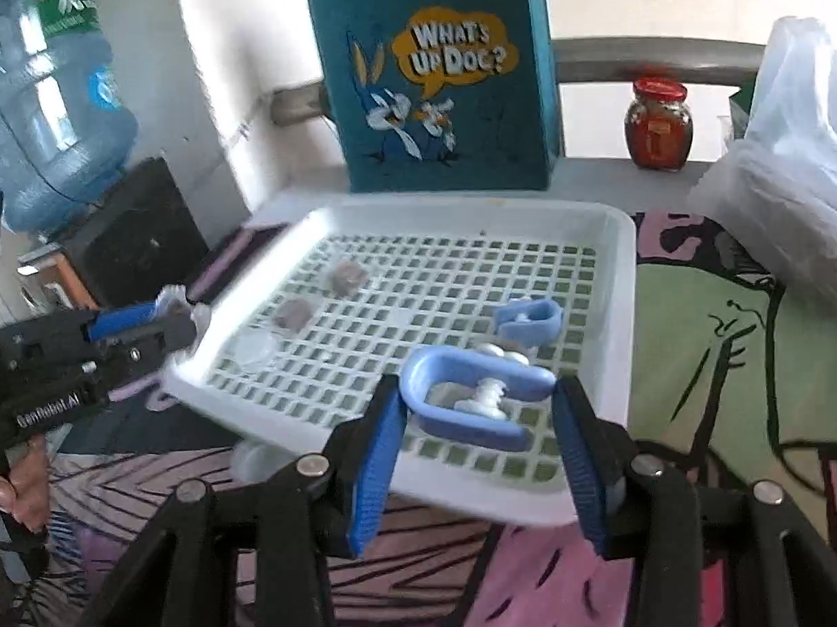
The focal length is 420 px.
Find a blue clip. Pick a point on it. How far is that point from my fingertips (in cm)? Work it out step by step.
Where the fingertips would meet: at (483, 391), depth ~ 12.9 cm
Blue clip: at (528, 321), depth ~ 25.0 cm
Ahead = object depth - fingertip depth = 25.0 - 12.9 = 12.1 cm
Right of the fingertips ~ 2.8 cm
Down from the fingertips ~ -0.9 cm
Total distance = sqrt(ahead**2 + right**2 + down**2) = sqrt(12.1**2 + 2.8**2 + (-0.9)**2) = 12.5 cm
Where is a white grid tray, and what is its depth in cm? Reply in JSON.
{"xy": [441, 262], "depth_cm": 34.5}
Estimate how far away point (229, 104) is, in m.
0.48
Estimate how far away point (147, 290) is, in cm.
43.4
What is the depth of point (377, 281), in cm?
33.7
